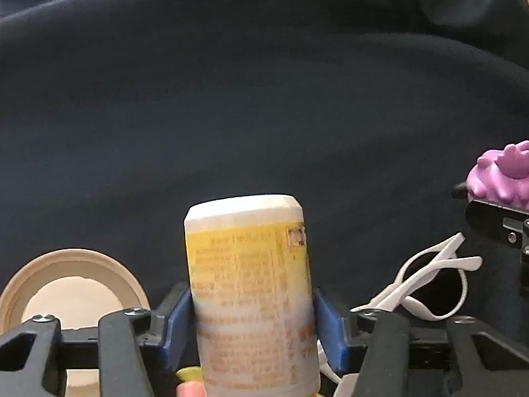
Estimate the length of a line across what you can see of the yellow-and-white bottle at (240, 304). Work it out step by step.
True size ≈ 3.6 cm
Endpoints: (194, 310), (312, 297)
Size in the image = sqrt((312 - 194)^2 + (310 - 297)^2) = 119 px
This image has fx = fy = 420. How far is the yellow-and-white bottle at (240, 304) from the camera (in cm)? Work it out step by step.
Depth = focal length * true size / size in the image = 420 * 3.6 / 119 = 12.7 cm
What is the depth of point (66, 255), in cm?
18.5
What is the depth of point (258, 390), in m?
0.112
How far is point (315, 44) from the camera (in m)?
0.324
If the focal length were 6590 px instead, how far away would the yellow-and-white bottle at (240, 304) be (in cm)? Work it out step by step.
Depth = focal length * true size / size in the image = 6590 * 3.6 / 119 = 199.4 cm
